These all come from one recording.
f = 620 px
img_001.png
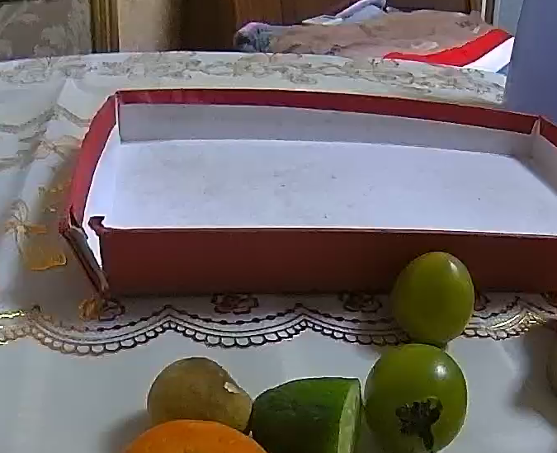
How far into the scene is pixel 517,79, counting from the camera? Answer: 54.6 cm
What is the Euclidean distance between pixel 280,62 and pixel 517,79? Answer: 25.5 cm
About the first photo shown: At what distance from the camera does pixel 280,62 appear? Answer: 66.6 cm
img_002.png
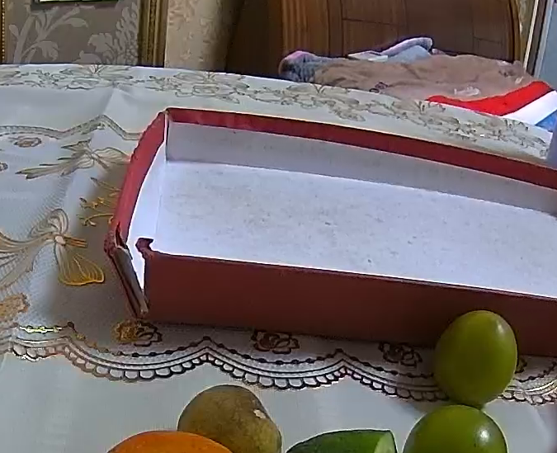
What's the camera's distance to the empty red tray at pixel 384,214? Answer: 37.0 cm
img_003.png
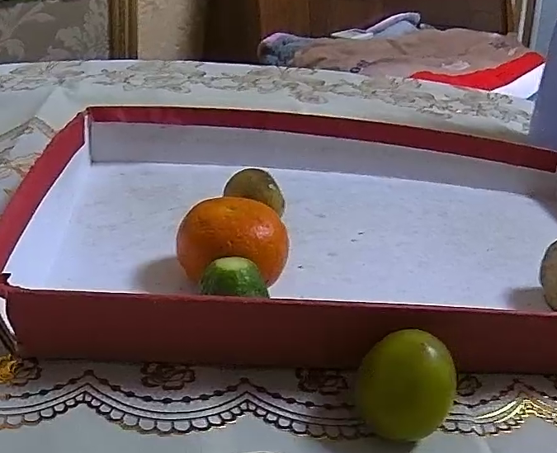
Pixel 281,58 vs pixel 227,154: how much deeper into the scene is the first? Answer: 83.1 cm
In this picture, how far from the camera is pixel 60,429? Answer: 17.1 cm
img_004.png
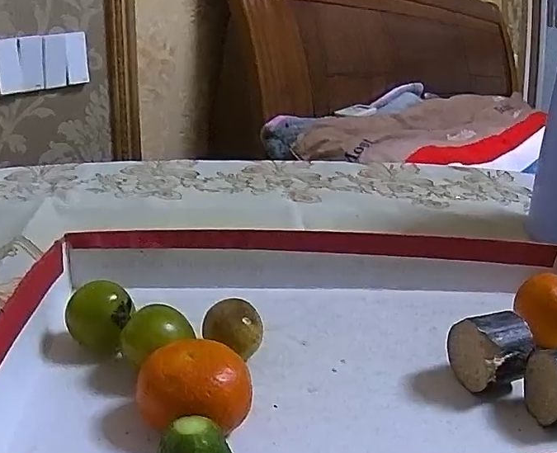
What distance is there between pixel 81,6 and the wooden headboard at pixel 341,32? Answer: 71.5 cm
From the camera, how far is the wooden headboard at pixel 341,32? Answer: 148.5 cm
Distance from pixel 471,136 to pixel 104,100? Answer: 85.2 cm
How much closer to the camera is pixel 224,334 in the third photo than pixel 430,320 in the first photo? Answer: 3.2 cm
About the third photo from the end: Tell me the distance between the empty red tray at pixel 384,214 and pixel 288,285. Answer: 16.3 cm
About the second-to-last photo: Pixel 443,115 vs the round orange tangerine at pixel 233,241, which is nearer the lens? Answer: the round orange tangerine at pixel 233,241
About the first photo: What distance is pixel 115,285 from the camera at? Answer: 23.0 cm
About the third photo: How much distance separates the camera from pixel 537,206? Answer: 38.2 cm
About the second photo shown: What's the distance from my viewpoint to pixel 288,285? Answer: 22.1 cm
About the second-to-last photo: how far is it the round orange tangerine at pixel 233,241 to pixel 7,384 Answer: 9.7 cm
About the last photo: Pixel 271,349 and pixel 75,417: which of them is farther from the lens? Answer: pixel 271,349
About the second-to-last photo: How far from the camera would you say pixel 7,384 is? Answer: 18.5 cm
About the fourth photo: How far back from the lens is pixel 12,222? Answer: 45.7 cm
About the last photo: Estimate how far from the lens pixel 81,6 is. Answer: 96.5 cm
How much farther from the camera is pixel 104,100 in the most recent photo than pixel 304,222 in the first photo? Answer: 73.1 cm
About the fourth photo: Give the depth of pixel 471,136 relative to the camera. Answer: 142.7 cm
